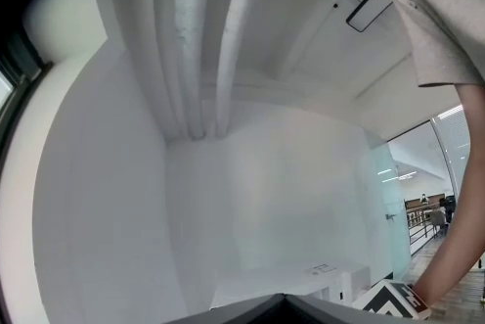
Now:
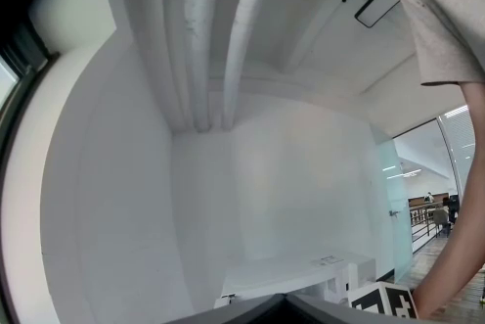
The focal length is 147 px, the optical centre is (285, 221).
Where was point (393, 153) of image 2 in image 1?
[388, 156]
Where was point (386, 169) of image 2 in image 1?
[381, 173]
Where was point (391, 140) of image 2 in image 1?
[385, 144]
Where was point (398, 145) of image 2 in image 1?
[393, 148]
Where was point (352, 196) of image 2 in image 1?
[347, 201]
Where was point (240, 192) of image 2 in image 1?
[234, 199]
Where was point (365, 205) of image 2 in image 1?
[361, 209]
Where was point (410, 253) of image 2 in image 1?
[408, 255]
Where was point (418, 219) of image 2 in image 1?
[415, 221]
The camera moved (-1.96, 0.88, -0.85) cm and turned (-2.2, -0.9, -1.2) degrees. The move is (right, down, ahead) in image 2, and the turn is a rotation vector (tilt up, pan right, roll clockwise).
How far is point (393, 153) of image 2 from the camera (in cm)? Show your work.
Match in image 1: (388, 156)
Lens distortion: too large to triangulate
Depth by eye ≈ 196.4 cm
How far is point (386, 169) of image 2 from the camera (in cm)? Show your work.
Match in image 1: (381, 173)
Lens distortion: too large to triangulate
Depth by eye ≈ 184.0 cm
